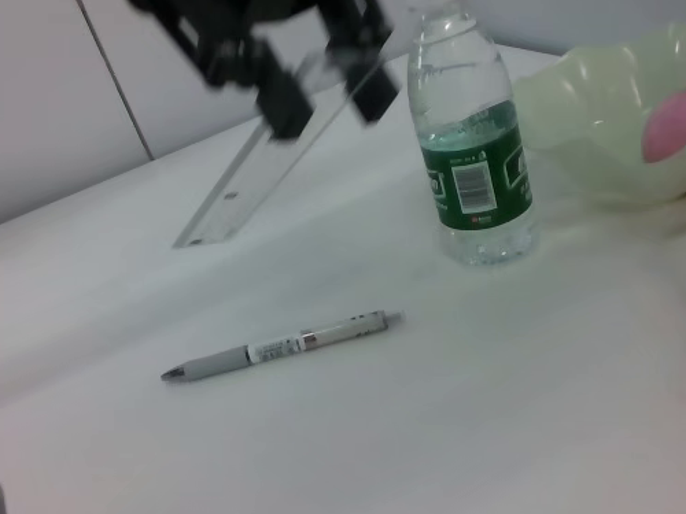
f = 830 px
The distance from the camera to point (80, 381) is 53.4 centimeters.
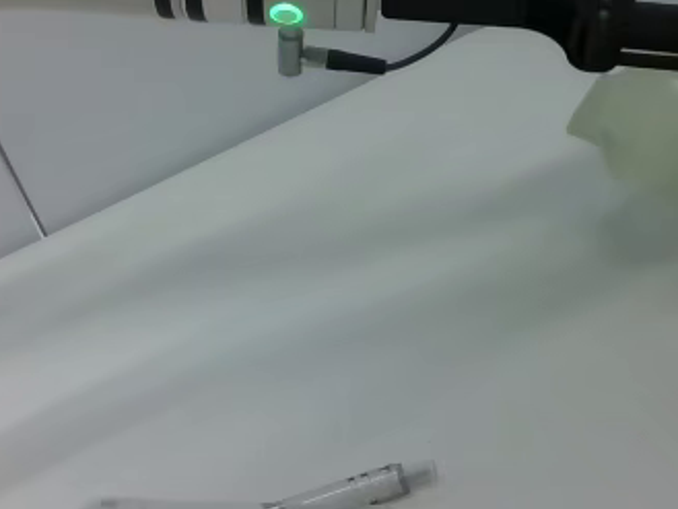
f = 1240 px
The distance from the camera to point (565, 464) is 42.5 centimeters.
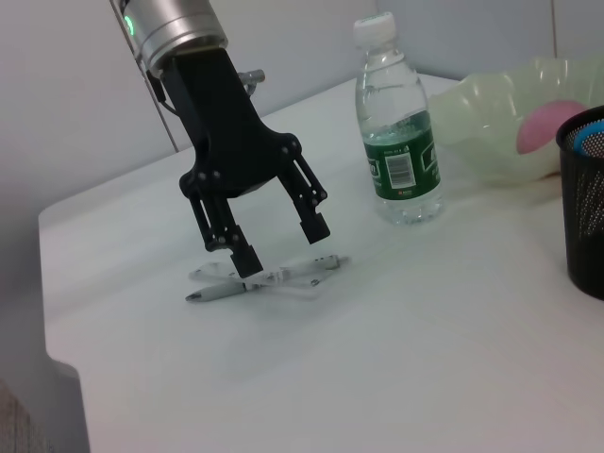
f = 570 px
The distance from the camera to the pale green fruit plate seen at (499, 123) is 62.4 centimeters.
